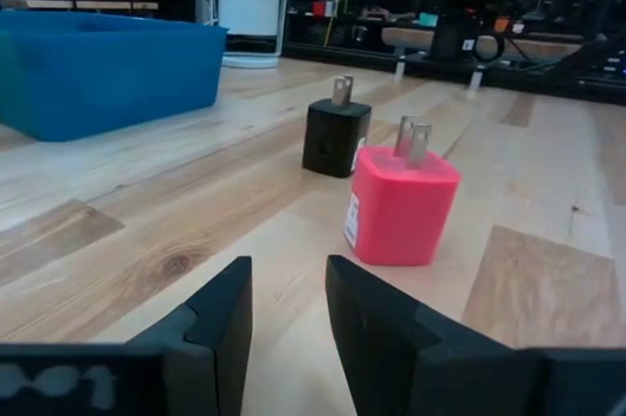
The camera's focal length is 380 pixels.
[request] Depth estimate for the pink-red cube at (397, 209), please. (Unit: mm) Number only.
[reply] 149
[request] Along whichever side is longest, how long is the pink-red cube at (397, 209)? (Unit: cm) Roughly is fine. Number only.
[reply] 6
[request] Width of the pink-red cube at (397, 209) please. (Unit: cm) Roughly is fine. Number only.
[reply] 4
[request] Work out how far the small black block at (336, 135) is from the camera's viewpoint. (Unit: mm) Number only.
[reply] 222
